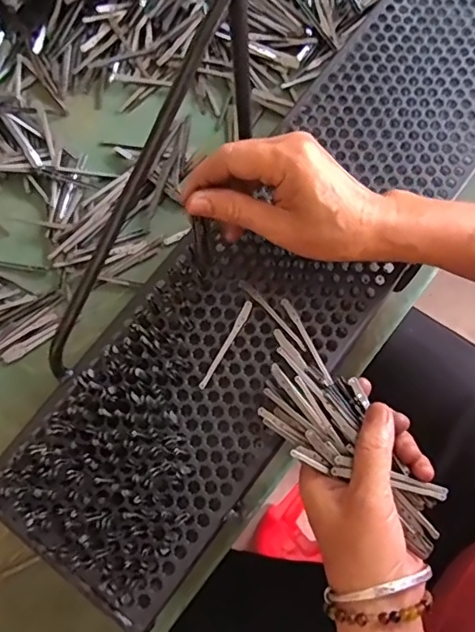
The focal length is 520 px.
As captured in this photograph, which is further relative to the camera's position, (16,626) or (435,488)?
(16,626)

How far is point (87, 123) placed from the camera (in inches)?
19.15

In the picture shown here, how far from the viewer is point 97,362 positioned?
0.363 metres

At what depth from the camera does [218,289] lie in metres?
0.371

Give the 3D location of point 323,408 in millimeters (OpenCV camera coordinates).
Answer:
(55, 59, 326)

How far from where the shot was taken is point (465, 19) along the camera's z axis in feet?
1.358

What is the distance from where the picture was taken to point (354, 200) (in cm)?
31.1

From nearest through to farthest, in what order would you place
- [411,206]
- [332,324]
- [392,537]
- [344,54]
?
[392,537] < [411,206] < [332,324] < [344,54]

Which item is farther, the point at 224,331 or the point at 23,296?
the point at 23,296

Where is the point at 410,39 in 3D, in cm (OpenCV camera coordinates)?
(13.9, -22.2, 41.1)

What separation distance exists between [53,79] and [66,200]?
123 mm

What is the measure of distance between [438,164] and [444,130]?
31 millimetres

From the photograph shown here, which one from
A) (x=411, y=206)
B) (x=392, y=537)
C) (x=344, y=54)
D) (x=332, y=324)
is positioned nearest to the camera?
(x=392, y=537)

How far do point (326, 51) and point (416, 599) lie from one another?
454 mm

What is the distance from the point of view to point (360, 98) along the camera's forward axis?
402 mm

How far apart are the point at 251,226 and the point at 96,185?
0.670 feet

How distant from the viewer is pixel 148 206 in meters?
0.454

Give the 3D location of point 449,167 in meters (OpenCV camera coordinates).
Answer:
(0.159, -0.111, 0.380)

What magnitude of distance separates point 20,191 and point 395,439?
0.379 meters

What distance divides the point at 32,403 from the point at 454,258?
0.335 meters

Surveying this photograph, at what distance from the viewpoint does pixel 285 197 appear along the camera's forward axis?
1.000 ft

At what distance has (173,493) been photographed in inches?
13.27

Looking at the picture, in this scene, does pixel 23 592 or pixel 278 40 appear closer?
pixel 23 592
